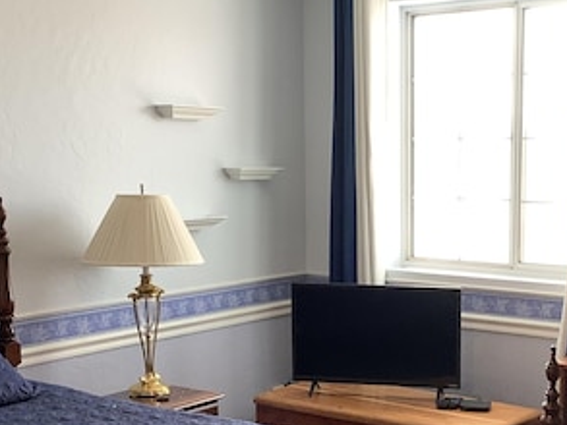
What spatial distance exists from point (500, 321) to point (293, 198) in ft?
3.91

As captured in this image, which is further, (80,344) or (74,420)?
(80,344)

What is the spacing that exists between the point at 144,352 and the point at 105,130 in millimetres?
892

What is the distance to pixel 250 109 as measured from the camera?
470 cm

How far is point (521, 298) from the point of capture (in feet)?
14.0

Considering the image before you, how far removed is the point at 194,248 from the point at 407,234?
1266 millimetres

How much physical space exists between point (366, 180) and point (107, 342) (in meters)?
1.35

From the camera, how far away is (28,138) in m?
3.84

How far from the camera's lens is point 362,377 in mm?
4199

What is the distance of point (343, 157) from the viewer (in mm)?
4685

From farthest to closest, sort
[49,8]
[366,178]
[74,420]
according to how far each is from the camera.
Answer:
[366,178] > [49,8] > [74,420]

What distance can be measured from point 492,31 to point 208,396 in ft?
6.47

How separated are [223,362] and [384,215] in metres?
0.98

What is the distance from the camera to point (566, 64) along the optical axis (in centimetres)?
422

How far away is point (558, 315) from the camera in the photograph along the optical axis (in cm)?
415

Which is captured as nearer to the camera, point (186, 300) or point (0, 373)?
point (0, 373)

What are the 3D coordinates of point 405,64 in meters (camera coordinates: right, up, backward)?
(0.56, 0.67, -4.73)

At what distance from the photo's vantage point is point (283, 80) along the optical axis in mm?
4853

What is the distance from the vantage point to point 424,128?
4.72 m

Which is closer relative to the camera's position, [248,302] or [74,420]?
[74,420]

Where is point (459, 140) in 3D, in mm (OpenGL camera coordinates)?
(785, 321, -4590)

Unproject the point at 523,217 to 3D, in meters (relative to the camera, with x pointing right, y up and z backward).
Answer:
(1.03, -0.02, -4.37)

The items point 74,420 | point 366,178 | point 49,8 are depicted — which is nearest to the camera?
point 74,420
